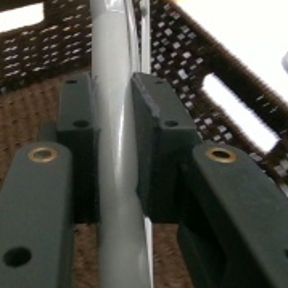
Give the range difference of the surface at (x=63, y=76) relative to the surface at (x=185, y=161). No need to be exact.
30 cm
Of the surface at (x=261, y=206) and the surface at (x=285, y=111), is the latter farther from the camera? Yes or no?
Yes
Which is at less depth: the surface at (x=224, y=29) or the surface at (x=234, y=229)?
The surface at (x=234, y=229)
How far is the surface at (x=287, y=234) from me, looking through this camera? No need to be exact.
6 cm
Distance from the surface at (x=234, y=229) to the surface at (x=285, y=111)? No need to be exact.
21 cm
